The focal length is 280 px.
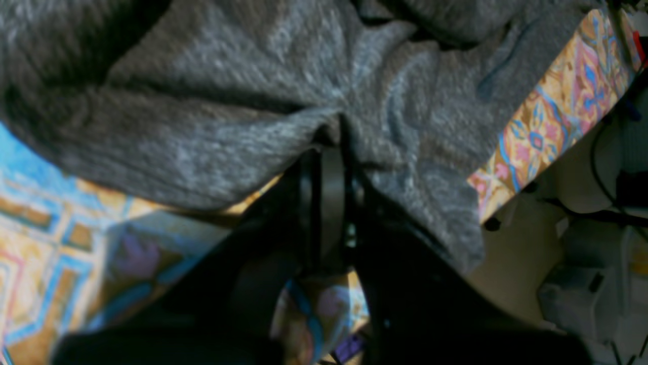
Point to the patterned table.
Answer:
[50,243]

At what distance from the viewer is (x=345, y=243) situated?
0.093 metres

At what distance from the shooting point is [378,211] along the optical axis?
8.0 centimetres

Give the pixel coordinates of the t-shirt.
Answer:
[212, 111]
